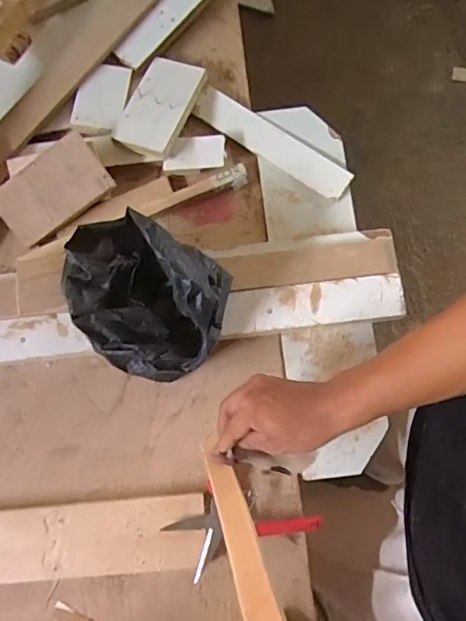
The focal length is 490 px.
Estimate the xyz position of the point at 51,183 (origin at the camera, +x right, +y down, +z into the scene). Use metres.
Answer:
(-0.235, -0.164, 0.639)

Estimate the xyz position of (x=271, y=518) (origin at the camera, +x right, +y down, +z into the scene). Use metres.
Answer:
(0.045, 0.247, 0.581)

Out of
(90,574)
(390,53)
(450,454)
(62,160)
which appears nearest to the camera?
(450,454)

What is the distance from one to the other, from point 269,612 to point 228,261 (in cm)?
38.8

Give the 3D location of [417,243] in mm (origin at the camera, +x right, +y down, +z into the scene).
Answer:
(525, -192, 1393)

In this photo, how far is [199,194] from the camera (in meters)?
0.665

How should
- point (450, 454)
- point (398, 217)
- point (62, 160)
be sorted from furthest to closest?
point (398, 217) > point (62, 160) > point (450, 454)

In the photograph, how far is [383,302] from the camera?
596mm

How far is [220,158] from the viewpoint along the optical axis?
0.657 meters

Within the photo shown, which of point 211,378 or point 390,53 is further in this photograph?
point 390,53

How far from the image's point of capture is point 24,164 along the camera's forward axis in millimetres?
650

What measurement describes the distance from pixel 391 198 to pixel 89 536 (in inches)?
46.34

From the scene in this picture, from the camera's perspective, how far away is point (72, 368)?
2.090 feet

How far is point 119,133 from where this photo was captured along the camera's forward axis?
0.676m

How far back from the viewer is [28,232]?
0.648 meters

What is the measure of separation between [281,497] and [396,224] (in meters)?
1.019

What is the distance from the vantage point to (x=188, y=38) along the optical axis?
2.282 ft

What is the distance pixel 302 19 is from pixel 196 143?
1.194 m

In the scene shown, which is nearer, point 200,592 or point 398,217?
point 200,592

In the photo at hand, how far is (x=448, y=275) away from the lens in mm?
1390

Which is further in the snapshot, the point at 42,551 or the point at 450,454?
the point at 42,551

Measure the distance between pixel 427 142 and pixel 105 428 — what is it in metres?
1.284

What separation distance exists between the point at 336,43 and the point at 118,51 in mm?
1170
